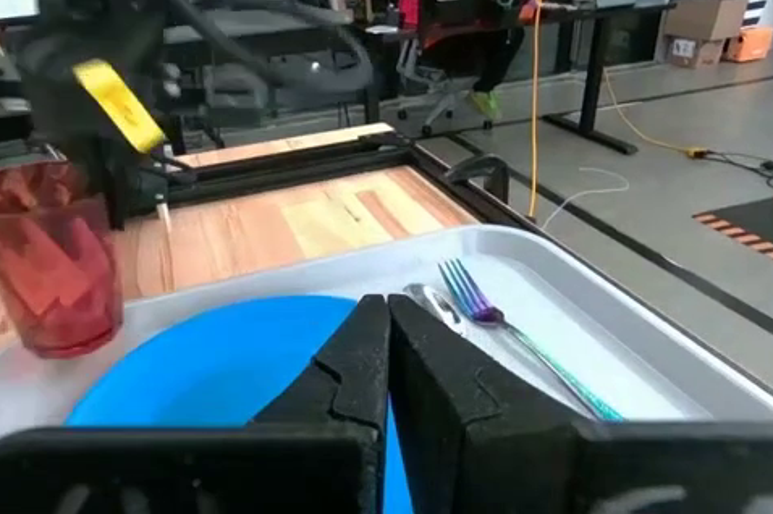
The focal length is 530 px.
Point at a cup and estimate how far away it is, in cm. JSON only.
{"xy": [34, 217], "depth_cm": 30.4}
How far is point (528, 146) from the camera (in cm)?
297.5
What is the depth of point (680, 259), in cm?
192.0
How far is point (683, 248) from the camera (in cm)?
198.4
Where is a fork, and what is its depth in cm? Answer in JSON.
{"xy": [477, 307], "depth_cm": 39.6}
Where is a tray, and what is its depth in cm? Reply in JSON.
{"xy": [642, 364], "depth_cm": 34.4}
